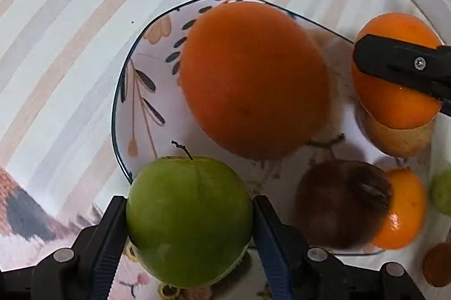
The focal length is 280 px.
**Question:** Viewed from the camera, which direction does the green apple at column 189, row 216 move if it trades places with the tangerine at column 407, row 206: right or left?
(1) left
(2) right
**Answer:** 2

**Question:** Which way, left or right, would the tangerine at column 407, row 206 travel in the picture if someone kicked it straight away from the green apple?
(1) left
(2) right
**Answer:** 2

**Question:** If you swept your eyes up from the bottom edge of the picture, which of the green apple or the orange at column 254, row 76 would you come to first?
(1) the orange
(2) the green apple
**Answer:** 2

